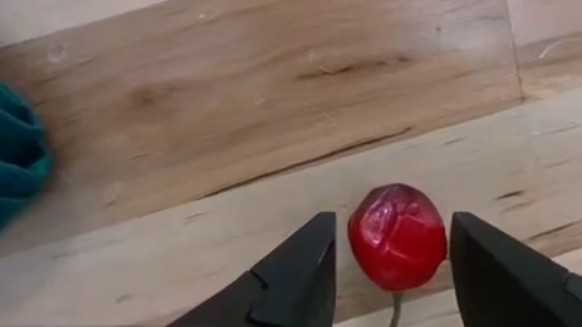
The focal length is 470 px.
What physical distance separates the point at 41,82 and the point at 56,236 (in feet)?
0.120

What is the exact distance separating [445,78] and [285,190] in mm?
47

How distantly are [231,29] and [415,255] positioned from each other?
0.063 metres

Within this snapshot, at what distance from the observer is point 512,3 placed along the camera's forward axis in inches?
3.96

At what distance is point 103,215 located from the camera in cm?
11.7

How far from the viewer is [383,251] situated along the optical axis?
9.9 centimetres

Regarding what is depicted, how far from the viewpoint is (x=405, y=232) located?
98mm

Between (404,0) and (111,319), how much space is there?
0.348 ft

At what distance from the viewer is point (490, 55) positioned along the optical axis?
104mm

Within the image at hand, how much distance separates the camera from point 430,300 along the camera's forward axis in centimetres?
12.4

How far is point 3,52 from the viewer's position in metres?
0.107

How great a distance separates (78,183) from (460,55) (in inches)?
3.67

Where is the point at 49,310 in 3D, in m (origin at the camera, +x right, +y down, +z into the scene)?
(-0.059, 0.036, 0.125)

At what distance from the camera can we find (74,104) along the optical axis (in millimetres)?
110

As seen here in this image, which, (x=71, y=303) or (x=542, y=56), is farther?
(x=71, y=303)

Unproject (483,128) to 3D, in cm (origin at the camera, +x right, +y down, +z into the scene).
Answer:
(4.7, -0.9, 11.0)

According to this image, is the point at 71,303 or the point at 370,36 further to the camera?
the point at 71,303

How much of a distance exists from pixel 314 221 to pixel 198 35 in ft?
0.156

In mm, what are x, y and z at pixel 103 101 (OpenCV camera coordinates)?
(-41, -14, 109)

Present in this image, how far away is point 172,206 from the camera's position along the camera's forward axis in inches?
4.59
